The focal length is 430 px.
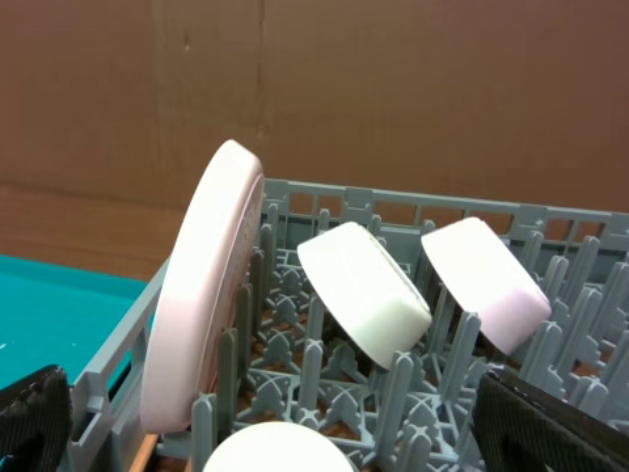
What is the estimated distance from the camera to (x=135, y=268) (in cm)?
47.4

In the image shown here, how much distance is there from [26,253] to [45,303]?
0.128 metres

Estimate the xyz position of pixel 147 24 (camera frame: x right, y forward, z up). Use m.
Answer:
(-0.222, 0.540, 0.281)

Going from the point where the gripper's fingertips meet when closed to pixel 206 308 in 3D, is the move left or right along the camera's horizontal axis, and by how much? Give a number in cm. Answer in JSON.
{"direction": "left", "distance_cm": 3.8}

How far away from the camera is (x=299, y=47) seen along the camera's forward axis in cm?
53.8

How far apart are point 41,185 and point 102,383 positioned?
60.0 centimetres

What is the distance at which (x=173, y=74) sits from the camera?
56.4cm

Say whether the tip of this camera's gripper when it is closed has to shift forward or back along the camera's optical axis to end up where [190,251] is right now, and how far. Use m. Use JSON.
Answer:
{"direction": "forward", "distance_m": 0.089}

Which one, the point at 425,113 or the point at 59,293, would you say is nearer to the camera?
the point at 59,293

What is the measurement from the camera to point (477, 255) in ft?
1.122

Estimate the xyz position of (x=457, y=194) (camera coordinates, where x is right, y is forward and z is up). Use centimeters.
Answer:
(19.2, 59.7, 5.6)

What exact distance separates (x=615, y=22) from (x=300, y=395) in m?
0.529

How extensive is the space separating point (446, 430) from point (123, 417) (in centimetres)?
21.3

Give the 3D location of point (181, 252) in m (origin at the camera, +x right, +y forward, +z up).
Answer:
(-0.059, 0.182, -0.007)

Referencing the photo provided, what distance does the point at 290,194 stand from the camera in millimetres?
490

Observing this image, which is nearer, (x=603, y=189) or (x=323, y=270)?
(x=323, y=270)

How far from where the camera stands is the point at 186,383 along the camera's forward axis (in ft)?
0.622

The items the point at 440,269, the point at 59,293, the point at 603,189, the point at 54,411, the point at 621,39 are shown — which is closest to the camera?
the point at 54,411

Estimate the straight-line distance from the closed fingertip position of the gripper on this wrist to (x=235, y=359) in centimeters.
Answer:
17.7

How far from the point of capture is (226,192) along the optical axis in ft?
0.662

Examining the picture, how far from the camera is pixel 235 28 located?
53.4 cm

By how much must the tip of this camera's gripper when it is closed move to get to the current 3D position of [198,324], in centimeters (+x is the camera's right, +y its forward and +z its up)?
(-4.1, 8.8, -0.4)

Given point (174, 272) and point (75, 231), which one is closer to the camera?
point (174, 272)

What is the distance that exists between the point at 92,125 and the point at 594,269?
68.5cm

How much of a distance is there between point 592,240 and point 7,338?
21.83 inches

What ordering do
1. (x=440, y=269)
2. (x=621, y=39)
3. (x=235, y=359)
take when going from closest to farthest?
(x=235, y=359) < (x=440, y=269) < (x=621, y=39)

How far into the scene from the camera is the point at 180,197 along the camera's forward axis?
641mm
